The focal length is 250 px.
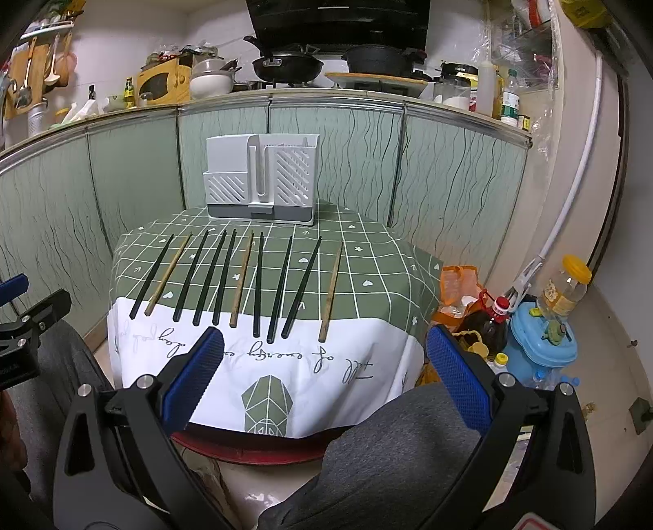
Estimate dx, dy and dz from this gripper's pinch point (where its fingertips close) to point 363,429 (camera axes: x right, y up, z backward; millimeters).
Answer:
(35, -119, -61)

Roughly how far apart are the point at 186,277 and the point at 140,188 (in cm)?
71.7

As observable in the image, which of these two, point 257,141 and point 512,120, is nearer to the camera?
point 257,141

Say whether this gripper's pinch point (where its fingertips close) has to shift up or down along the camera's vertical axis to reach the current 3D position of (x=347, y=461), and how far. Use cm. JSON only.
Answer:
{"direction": "down", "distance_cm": 13.6}

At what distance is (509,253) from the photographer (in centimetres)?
68.9

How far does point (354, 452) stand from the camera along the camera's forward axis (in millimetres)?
169

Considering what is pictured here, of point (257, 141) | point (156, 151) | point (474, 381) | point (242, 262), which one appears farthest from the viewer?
point (156, 151)

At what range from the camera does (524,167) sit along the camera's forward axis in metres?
0.591

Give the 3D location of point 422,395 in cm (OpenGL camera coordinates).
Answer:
(9.2, -12.6, -19.8)

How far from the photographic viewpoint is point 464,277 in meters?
0.743

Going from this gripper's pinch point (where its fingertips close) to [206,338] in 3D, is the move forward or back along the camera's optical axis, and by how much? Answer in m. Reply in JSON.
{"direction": "back", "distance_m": 0.034}

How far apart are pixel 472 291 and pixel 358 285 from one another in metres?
0.555

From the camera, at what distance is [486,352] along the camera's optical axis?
396 millimetres

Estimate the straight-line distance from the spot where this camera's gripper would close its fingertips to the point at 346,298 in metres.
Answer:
0.213

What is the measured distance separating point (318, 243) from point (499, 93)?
0.842 meters

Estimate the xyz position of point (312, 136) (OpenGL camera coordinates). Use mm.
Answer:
(-25, 267, -493)

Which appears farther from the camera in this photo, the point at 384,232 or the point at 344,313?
the point at 384,232

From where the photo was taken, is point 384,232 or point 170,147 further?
point 170,147

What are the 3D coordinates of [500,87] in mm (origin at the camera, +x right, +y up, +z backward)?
(627, 618, -559)

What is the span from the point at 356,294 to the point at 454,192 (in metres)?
0.587

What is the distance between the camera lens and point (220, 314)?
0.958 feet

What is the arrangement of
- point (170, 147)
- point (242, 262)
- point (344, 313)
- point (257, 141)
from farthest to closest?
point (170, 147), point (257, 141), point (242, 262), point (344, 313)

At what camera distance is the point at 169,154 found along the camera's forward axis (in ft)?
2.795

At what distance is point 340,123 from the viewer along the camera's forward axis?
28.01 inches

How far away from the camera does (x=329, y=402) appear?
8.95 inches

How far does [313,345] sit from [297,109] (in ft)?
2.457

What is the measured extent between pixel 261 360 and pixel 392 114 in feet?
2.439
